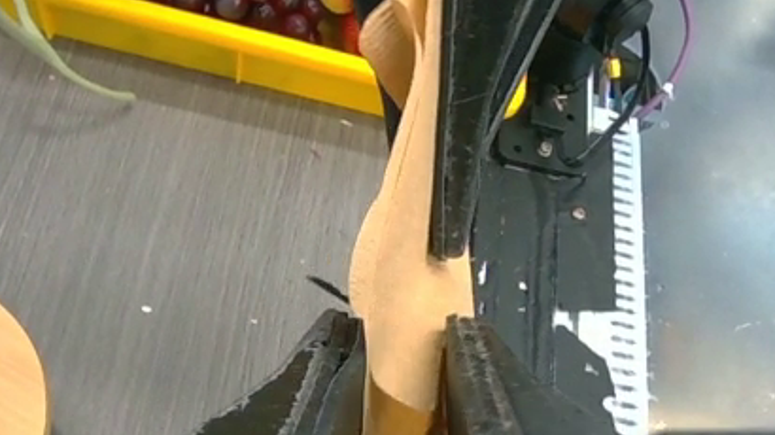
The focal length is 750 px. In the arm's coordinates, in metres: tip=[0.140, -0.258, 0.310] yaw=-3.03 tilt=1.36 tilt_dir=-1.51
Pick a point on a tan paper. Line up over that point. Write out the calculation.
Tan paper: at (407, 292)
Going straight down, the gripper lands at: (406, 329)
Gap right in the image ≈ -0.002 m
Gap up in the image ≈ 0.004 m
Image right, in the arm's axes = (cos(yaw), sin(yaw)) = (cos(-3.03), sin(-3.03)) = (-0.994, -0.111)
Image up, in the arm's axes = (-sin(yaw), cos(yaw)) = (0.111, -0.994)
Move = gap right * image right + gap up * image up = -0.002 * (-0.994, -0.111) + 0.004 * (0.111, -0.994) = (0.002, -0.004) m
New position = tip + move = (0.140, -0.258) + (0.002, -0.004) = (0.142, -0.262) m
Length of the move = sqrt(0.002^2 + (-0.004)^2) = 0.004 m
Lined up before moving (within 0.02 m)? 0.004 < 0.02, so yes
